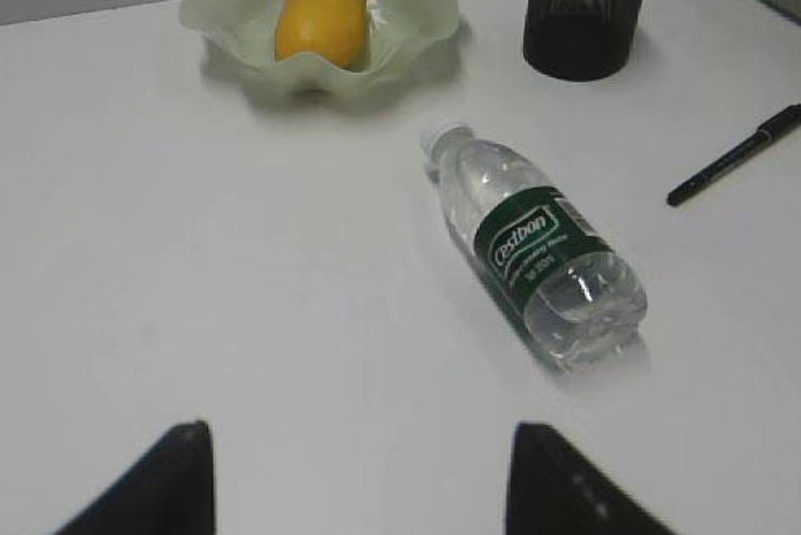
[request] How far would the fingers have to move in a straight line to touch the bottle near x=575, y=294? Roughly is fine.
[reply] 296 millimetres.
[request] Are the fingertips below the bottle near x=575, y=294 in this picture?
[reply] Yes.
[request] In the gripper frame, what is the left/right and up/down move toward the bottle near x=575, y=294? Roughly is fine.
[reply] Right 112 millimetres; down 80 millimetres.
